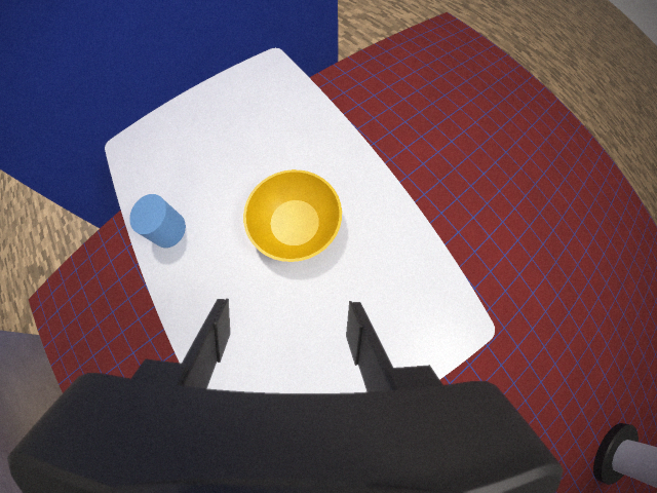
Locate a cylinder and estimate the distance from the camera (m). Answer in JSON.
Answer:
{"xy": [157, 221], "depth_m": 0.300}

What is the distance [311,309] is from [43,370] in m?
0.51

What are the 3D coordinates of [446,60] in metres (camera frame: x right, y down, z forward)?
(0.201, -0.300, 0.437)

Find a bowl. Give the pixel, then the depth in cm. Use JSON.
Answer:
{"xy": [293, 216], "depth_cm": 35.3}

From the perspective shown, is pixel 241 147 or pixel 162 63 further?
pixel 162 63

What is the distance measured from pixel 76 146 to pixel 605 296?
3.317ft

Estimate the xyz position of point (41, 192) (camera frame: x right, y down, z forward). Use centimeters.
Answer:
(-66.9, -13.1, 52.3)

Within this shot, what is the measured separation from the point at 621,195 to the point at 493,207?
293 mm

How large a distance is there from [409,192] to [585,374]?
1.123 ft

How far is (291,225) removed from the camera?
0.35m

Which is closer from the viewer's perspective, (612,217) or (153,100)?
(612,217)

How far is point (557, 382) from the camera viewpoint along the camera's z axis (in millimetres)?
301

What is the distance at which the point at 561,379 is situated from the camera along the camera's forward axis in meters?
0.30

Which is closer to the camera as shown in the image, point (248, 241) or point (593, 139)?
point (248, 241)

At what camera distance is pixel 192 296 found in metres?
0.33

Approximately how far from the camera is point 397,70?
1.400 feet

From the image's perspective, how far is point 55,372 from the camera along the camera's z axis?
11.67 inches

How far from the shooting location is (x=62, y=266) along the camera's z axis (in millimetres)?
340

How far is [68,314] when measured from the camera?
1.052 feet
